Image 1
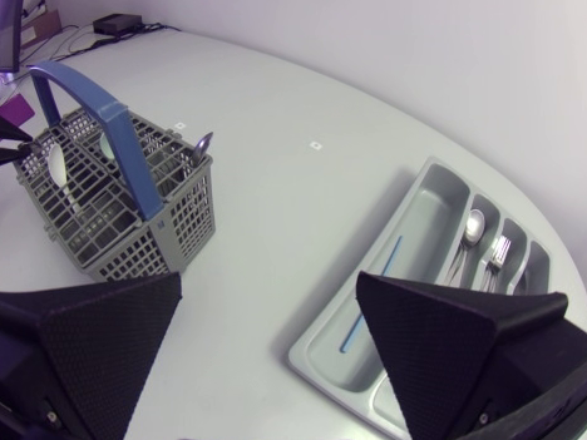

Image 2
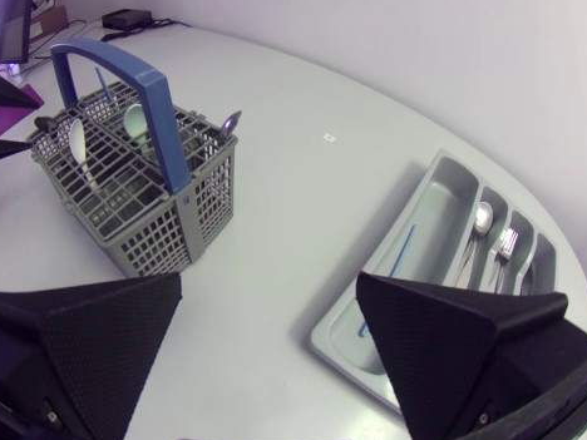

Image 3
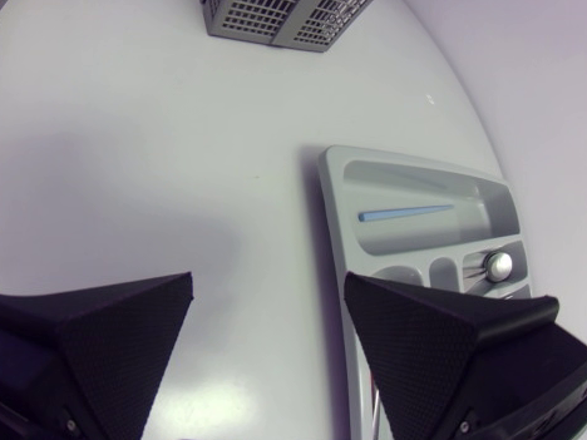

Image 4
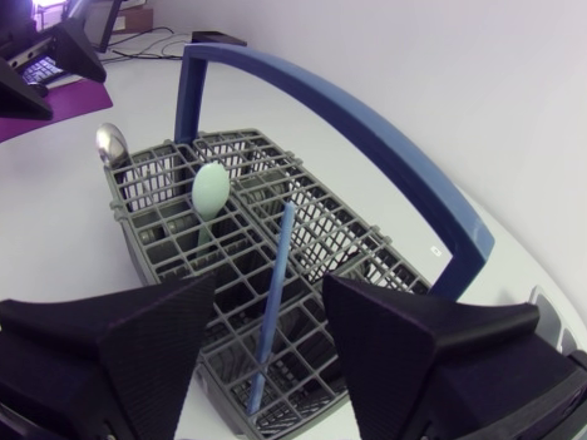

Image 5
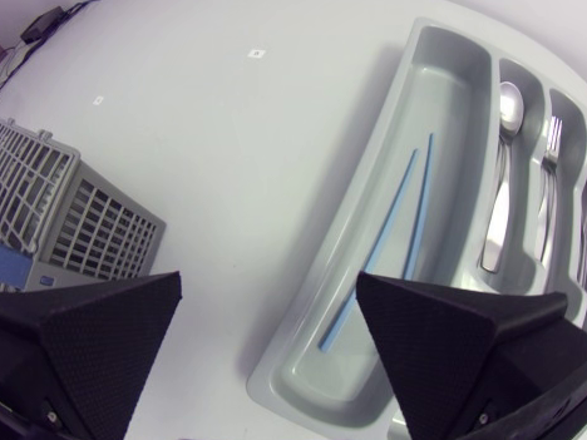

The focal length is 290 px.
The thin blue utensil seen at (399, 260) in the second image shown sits 332 mm from the camera.
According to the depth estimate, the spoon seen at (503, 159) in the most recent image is 208 mm from the camera.
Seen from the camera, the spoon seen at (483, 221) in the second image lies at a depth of 372 mm.
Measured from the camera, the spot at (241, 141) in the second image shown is 425 mm away.
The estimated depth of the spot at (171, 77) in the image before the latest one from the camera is 634 mm.
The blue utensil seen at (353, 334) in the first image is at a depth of 282 mm.
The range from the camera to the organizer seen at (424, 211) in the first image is 405 mm.
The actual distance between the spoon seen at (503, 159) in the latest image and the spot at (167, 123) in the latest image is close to 340 mm.
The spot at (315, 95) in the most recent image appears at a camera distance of 260 mm.
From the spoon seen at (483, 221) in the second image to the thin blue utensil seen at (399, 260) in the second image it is 175 mm.
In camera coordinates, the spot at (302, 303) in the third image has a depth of 188 mm.
